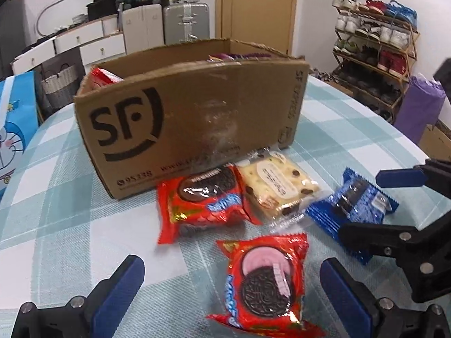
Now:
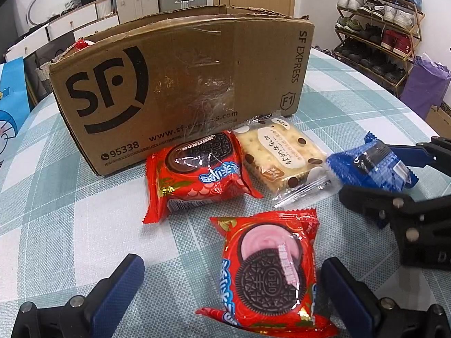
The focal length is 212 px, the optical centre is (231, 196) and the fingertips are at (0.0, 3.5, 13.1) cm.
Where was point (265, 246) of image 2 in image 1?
[262, 264]
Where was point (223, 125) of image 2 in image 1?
[226, 158]
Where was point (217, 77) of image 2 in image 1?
[223, 116]
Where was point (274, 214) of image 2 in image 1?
[270, 237]
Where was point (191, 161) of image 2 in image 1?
[200, 192]
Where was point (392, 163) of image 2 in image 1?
[370, 198]
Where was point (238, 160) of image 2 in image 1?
[240, 192]
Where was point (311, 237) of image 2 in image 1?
[301, 257]
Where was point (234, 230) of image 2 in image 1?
[237, 251]
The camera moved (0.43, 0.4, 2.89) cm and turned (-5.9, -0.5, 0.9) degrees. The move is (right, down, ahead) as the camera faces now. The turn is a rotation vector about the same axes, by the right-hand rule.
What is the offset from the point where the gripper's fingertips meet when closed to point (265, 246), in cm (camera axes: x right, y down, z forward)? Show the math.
Match in image 1: (262, 264)
Lens distortion: small
Corrected for the turn = (262, 264) rotated by (5.9, 0.5, -0.9) degrees = (264, 240)
Parallax in y = 240 − 246 = -6 px, too small to triangulate
Depth by eye ≈ 12.1 cm
Right of the camera = (x − centre x) × depth ÷ focal length = (265 − 231) × 12.1 ÷ 212 = 1.9 cm
Down from the camera = (y − centre y) × depth ÷ focal length = (246 − 196) × 12.1 ÷ 212 = 2.9 cm
From the fingertips = (right, down, depth) − fingertips = (1.9, 2.9, 12.1) − (0.0, 3.5, 13.1) = (1.9, -0.6, -1.0) cm
Between the fingers? yes
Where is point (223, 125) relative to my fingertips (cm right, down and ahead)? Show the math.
Match in image 1: (226, 158)
Lens distortion: too large to triangulate
Depth by eye ≈ 22.0 cm
Right of the camera ≈ -0.9 cm
Down from the camera ≈ -7.6 cm
From the fingertips = (right, down, depth) − fingertips = (-0.9, -7.6, 22.0) − (0.0, 3.5, 13.1) = (-0.9, -11.1, 8.9) cm
Between the fingers? no
